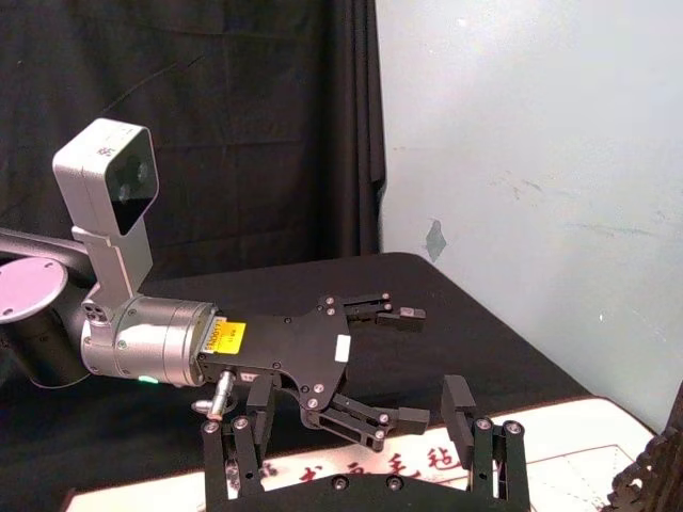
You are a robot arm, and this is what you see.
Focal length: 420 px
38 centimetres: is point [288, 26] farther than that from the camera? Yes.
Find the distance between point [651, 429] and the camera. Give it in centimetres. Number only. 36.5
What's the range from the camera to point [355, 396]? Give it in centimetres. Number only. 41.0
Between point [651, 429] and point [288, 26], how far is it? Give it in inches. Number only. 33.5
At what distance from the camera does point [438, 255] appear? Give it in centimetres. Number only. 71.8
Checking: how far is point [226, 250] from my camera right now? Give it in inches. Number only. 36.8
